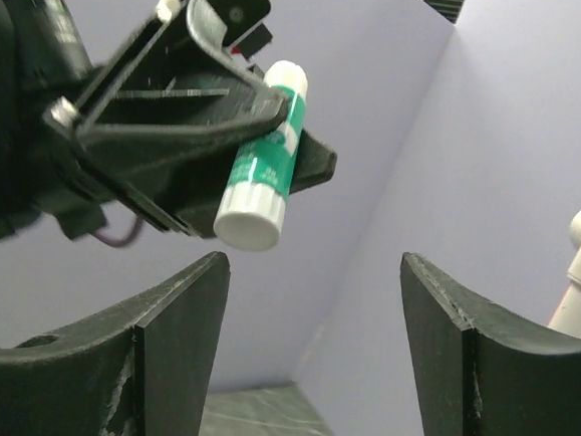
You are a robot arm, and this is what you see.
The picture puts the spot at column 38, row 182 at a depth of 25.1 cm.
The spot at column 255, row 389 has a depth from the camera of 99.2 cm.
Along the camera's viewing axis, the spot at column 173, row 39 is 19.9 cm out.
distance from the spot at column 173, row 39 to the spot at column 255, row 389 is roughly 91.8 cm
